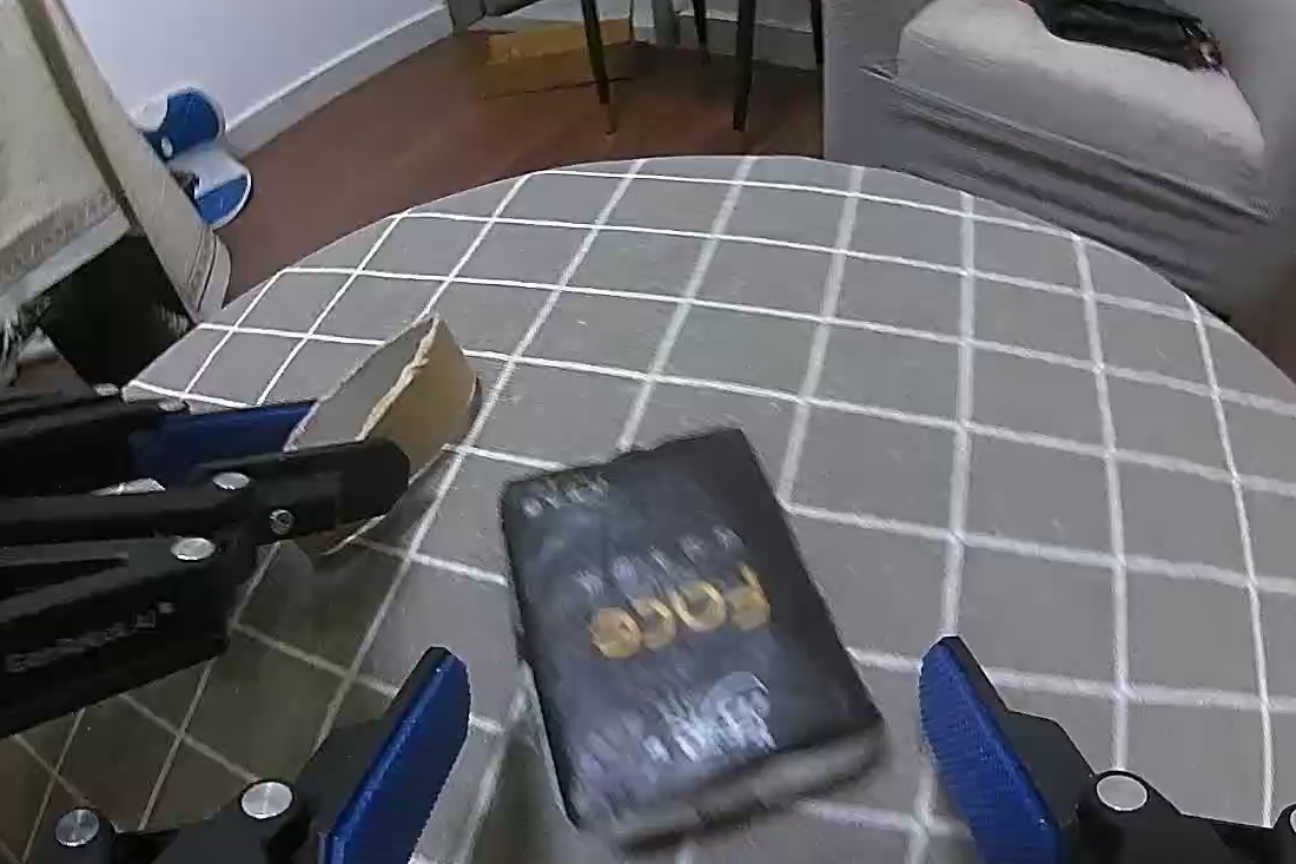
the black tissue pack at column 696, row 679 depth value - 11.7 cm
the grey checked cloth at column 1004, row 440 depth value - 17.2 cm
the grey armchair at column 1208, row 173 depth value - 65.0 cm
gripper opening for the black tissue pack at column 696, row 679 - 5.2 cm
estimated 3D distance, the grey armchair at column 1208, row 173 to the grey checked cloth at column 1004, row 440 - 79.0 cm
